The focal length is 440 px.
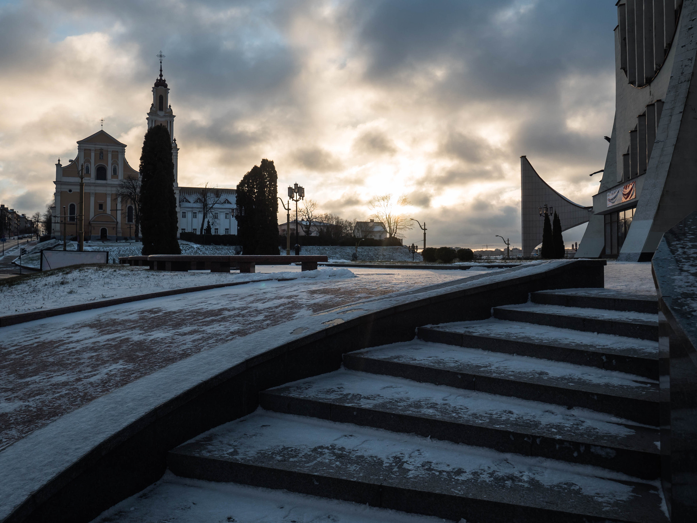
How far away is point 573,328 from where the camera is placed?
13.1 ft

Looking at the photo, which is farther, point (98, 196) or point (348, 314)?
point (98, 196)

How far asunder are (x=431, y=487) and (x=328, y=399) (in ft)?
3.36

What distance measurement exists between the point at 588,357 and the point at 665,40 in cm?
2817

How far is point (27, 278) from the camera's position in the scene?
1390 centimetres

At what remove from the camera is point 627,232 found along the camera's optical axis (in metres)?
29.2

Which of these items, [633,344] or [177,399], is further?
[633,344]

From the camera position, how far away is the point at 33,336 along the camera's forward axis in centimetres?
570

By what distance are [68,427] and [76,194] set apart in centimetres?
7449

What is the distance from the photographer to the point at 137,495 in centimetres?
234

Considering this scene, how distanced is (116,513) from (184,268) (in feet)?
45.5

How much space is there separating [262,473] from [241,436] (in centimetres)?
42

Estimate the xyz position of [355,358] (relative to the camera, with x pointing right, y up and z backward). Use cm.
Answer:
(5, -80, -365)

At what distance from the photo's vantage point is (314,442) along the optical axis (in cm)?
264

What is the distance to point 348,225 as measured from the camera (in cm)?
7925

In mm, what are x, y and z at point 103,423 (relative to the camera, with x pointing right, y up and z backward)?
(-1285, -849, -2324)

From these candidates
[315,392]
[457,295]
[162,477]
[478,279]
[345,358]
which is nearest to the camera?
[162,477]

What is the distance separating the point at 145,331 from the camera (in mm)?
5406

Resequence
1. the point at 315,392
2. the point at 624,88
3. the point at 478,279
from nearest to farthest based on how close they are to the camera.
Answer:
the point at 315,392
the point at 478,279
the point at 624,88

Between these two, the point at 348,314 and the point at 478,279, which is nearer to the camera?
the point at 348,314

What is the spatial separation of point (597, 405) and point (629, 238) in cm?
2220

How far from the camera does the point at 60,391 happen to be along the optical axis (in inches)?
137

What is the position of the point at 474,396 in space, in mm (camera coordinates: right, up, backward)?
(866, -922, -3029)
